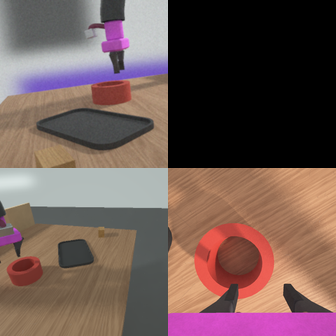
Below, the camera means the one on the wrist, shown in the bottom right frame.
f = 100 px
Lateral offset direction of the roll of tape relative to the TCP: left or right? Reply in plain English.
Answer:
The roll of tape lies to the gripper's left.
how far till the fingertips are even with the roll of tape
Reply in plain English.
Answer:
The roll of tape lies ahead of the gripper tips, along the gripper axis, by 0.048 m.
